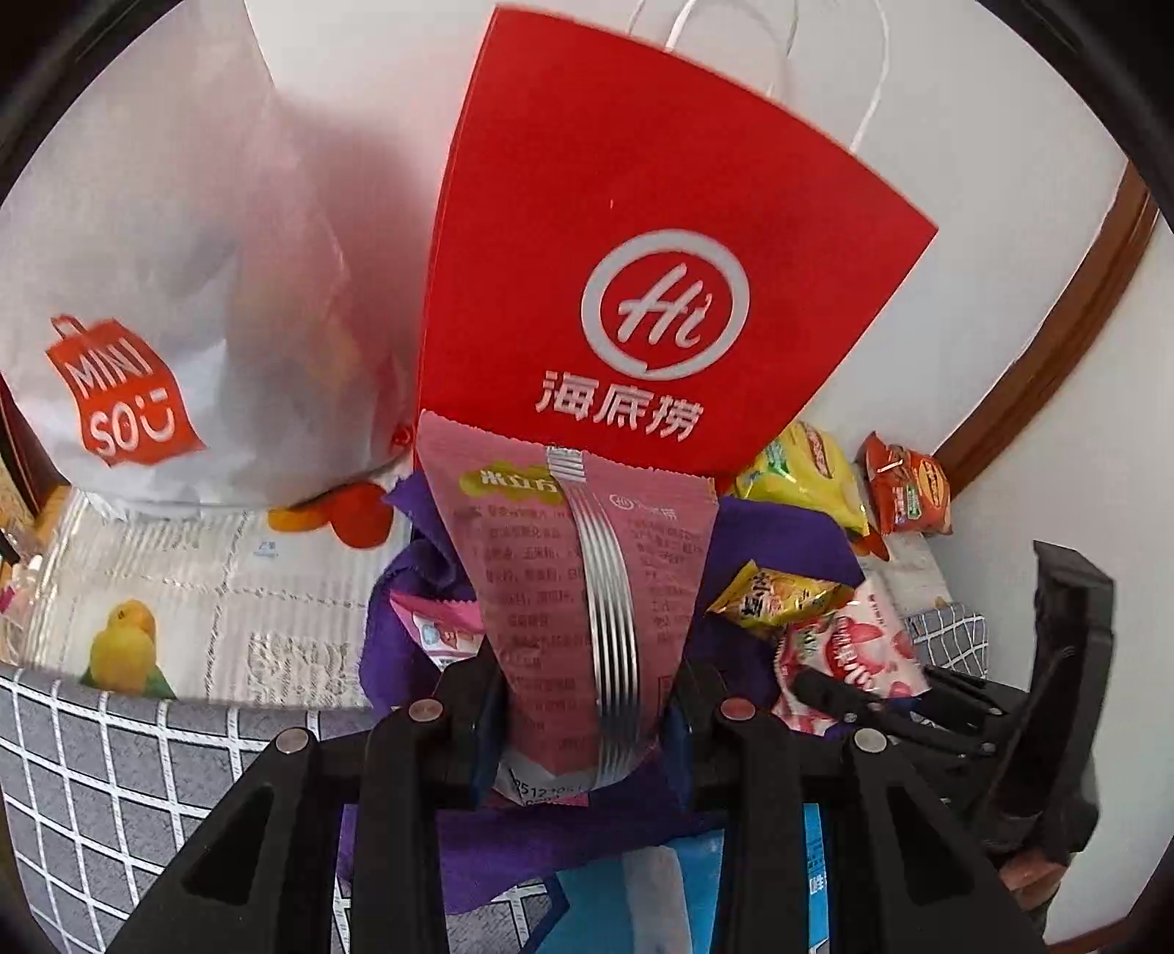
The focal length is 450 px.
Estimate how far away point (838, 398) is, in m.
0.410
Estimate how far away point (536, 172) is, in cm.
13.6
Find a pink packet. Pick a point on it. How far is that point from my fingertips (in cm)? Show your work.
Where the fingertips would meet: pixel (577, 627), depth ~ 13.1 cm
Pink packet: pixel (566, 588), depth ~ 8.2 cm
Ahead = object depth - fingertip depth = 8.2 - 13.1 = -4.9 cm
Right of the fingertips ~ -0.2 cm
Down from the fingertips ~ -2.0 cm
Total distance = sqrt(ahead**2 + right**2 + down**2) = sqrt((-4.9)**2 + (-0.2)**2 + (-2.0)**2) = 5.3 cm
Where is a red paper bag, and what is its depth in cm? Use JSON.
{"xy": [661, 243], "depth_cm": 16.7}
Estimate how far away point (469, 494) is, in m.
0.084
